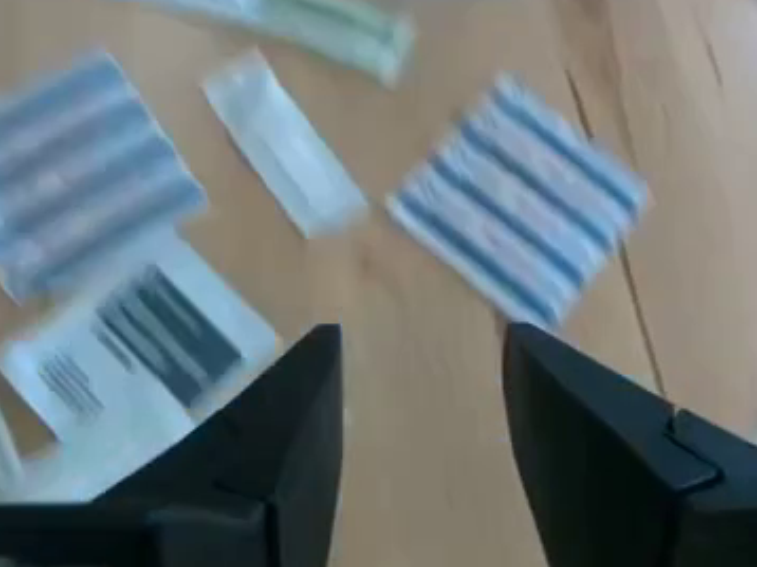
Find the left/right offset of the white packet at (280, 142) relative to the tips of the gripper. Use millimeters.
From here, 39 millimeters to the left.
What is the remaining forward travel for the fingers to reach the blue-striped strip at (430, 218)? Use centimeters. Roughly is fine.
10 centimeters from the fingertips.
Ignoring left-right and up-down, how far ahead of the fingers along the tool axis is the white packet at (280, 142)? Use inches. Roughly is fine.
It's 4 inches.
